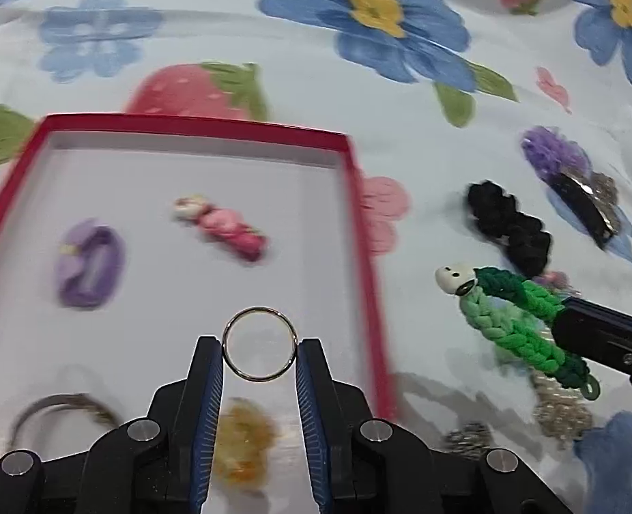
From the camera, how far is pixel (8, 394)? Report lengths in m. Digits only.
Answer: 0.155
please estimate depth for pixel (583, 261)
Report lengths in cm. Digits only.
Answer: 33.3
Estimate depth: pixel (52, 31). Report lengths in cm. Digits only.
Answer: 27.9
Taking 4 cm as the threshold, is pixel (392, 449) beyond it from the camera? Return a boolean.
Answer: true
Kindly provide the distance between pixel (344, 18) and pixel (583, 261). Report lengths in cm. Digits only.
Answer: 34.8
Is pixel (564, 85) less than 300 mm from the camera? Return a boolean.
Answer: false
